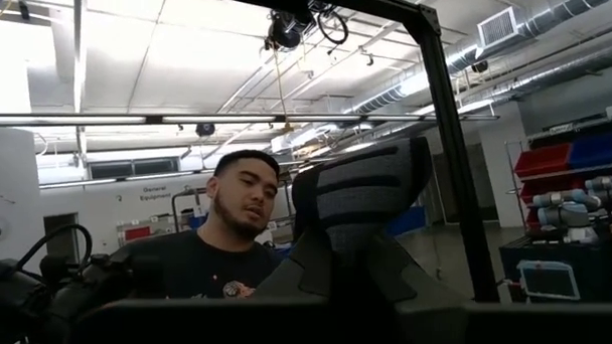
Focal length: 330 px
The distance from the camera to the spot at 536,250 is 228.9 centimeters.
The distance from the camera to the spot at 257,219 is 76.0 centimeters.
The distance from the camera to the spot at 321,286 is 6.2 centimeters.
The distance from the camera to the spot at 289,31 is 302.9 centimeters.
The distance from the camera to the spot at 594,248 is 204.1 centimeters.
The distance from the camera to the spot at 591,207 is 234.8 centimeters.
